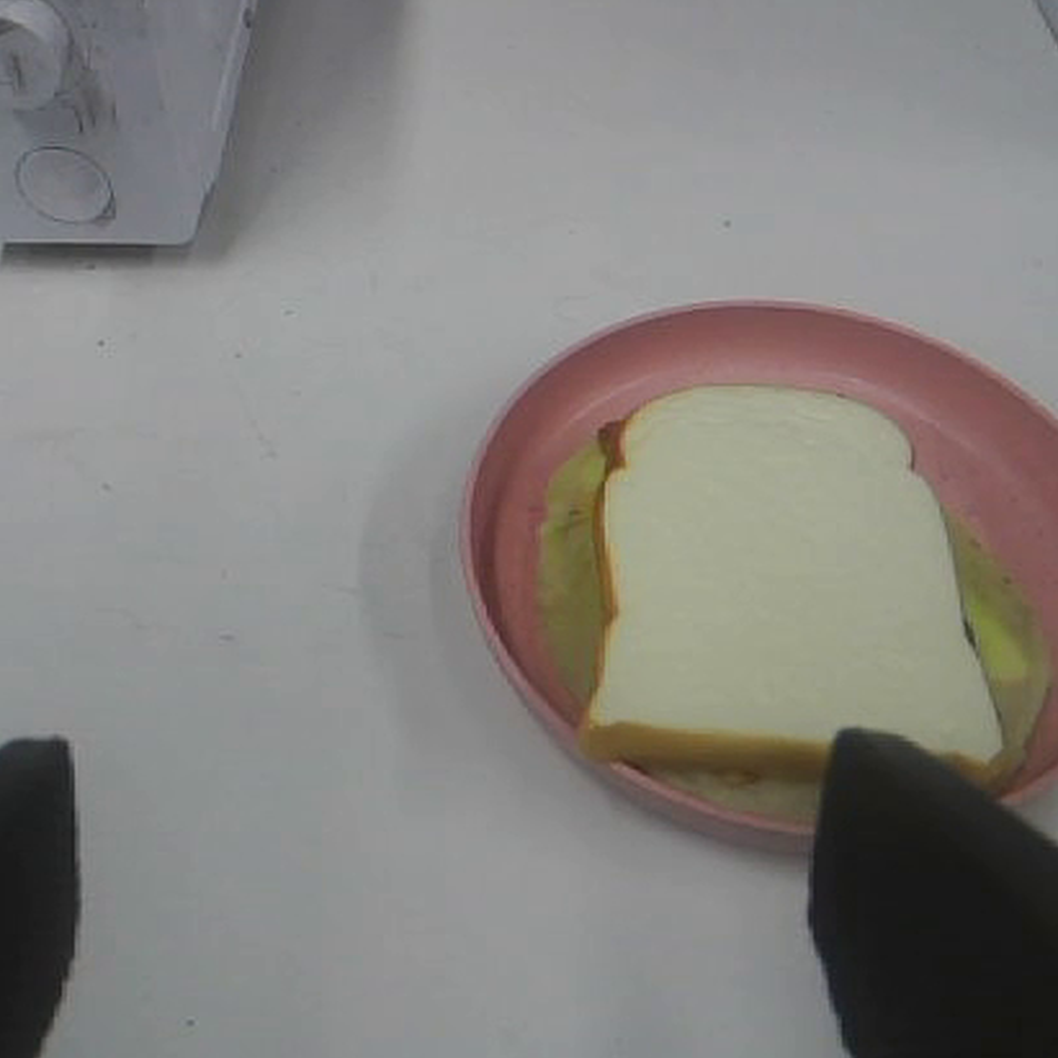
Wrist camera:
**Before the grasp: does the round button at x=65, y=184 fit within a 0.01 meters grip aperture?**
No.

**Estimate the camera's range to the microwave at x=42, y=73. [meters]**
Approximately 0.443 meters.

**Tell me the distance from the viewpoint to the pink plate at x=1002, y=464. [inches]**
Approximately 17.2 inches.

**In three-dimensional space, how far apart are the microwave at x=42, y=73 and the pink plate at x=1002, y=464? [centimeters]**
Approximately 35.2 centimeters.

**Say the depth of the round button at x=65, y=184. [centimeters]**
Approximately 50.0 centimeters.

